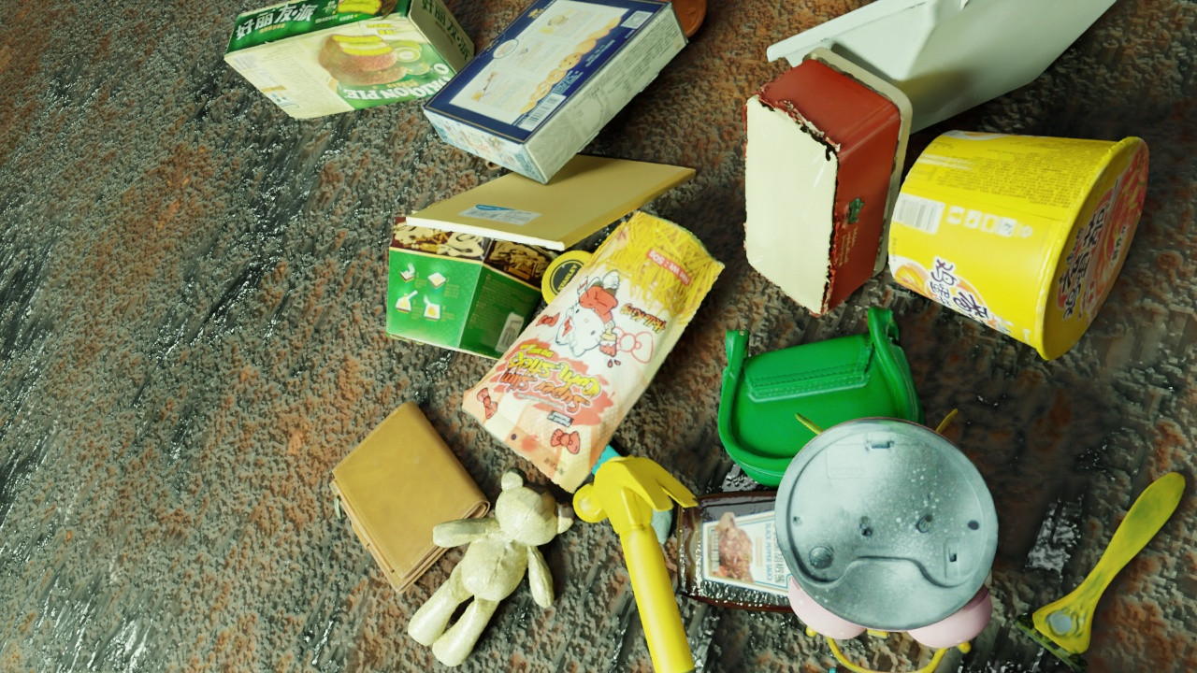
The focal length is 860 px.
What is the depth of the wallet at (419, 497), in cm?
71.9
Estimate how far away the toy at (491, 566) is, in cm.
65.2
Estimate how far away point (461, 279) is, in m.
0.68
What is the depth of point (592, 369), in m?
0.62
